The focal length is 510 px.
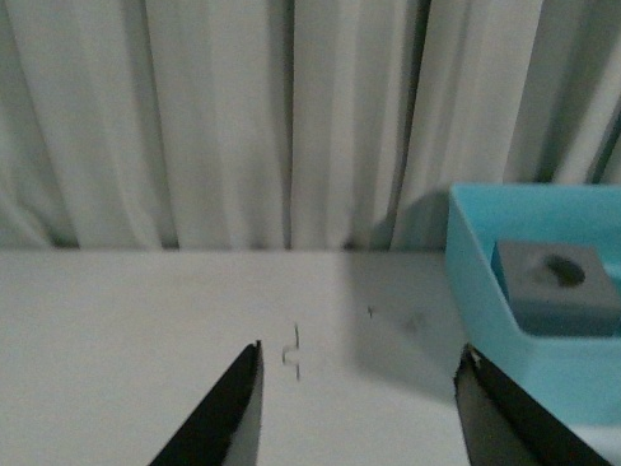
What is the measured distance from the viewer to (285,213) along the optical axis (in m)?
0.595

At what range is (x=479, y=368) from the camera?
0.090 m

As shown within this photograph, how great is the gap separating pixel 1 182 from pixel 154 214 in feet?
0.546

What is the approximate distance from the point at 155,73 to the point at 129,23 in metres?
0.049

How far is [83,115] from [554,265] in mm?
476

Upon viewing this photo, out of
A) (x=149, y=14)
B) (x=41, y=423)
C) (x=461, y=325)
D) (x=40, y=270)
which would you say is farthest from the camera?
(x=40, y=270)

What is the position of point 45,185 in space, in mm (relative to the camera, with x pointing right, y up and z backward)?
(-298, 54, -565)

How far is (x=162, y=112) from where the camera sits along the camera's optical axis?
50.9 cm

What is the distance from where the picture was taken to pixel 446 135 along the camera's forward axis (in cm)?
51.7

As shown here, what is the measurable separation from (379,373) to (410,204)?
204mm

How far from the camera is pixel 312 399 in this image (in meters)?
0.434

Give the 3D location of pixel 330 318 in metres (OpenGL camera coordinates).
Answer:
(0.020, -0.088, -0.518)

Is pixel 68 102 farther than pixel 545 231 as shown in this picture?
No

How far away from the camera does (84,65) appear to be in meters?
0.475

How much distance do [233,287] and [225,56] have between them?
0.239 metres

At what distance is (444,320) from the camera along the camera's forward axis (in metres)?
0.519

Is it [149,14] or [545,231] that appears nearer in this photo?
[149,14]

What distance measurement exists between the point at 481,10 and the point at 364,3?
10.3 cm

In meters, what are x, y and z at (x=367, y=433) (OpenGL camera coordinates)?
(0.045, -0.162, -0.406)

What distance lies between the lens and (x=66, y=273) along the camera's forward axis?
57.3 centimetres

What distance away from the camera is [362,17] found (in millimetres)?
463

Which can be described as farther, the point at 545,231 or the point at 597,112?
the point at 545,231

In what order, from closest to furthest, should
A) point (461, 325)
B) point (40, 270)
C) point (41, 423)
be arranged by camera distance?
point (41, 423) < point (461, 325) < point (40, 270)
